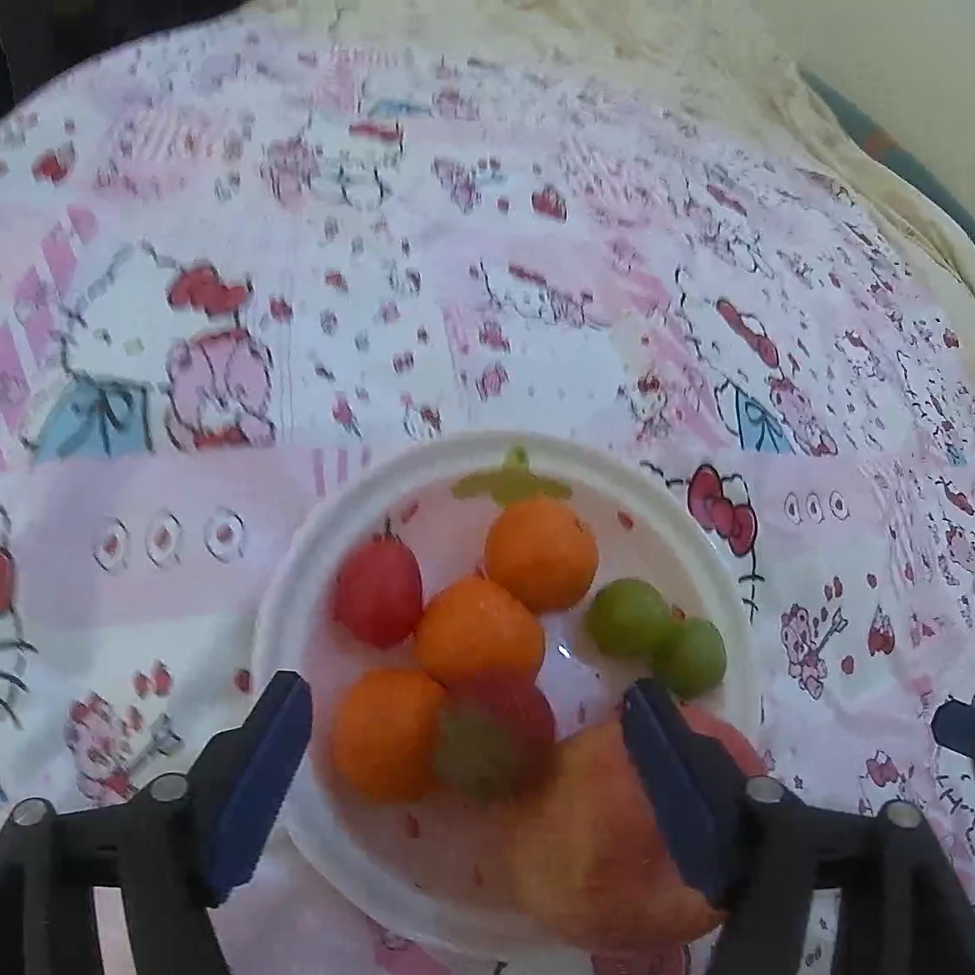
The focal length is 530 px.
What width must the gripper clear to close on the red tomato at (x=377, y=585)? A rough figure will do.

32 millimetres

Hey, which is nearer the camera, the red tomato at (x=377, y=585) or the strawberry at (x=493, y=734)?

The strawberry, it seems.

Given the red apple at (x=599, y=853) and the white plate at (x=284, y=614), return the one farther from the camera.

The white plate.

